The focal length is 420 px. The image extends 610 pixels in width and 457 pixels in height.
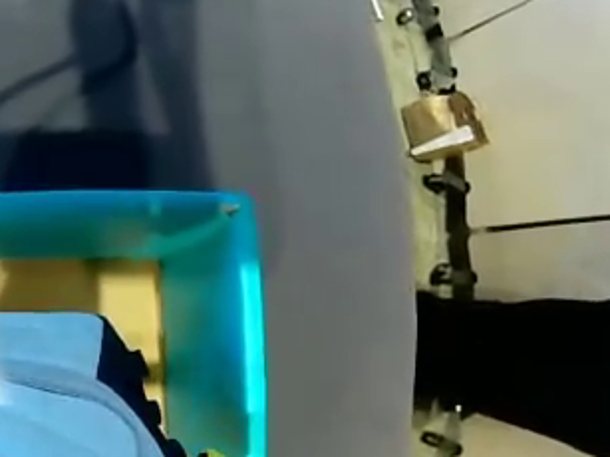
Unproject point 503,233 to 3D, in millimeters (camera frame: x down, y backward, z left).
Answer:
(-8, -1364, -708)

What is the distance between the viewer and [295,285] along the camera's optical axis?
32.5cm

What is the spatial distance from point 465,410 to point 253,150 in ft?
4.938

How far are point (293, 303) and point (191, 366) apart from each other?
0.419 feet

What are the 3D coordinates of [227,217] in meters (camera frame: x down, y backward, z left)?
(-0.004, -0.155, 0.029)

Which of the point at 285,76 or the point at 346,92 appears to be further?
the point at 346,92

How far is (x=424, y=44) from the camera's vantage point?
5.665 ft

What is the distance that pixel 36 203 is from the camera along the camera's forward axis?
11.7cm

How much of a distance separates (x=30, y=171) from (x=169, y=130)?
0.104 metres

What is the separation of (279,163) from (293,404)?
7.46 inches

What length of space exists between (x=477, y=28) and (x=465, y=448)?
1.598 m

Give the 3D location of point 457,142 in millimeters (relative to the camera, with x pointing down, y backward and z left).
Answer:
(-303, -1372, -542)

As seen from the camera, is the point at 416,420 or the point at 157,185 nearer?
the point at 157,185

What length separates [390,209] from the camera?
39.0 centimetres

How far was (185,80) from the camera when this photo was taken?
30.2 centimetres

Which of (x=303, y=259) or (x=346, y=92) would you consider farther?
(x=346, y=92)

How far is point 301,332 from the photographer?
0.323 metres

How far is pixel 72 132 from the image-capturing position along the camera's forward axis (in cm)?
25.2

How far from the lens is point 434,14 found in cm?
167.0

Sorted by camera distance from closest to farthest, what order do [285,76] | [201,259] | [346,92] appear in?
[201,259] < [285,76] < [346,92]

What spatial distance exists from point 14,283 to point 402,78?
1.640m

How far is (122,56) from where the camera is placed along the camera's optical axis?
279 millimetres

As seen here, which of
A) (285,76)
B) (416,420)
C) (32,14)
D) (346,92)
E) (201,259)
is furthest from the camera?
(416,420)
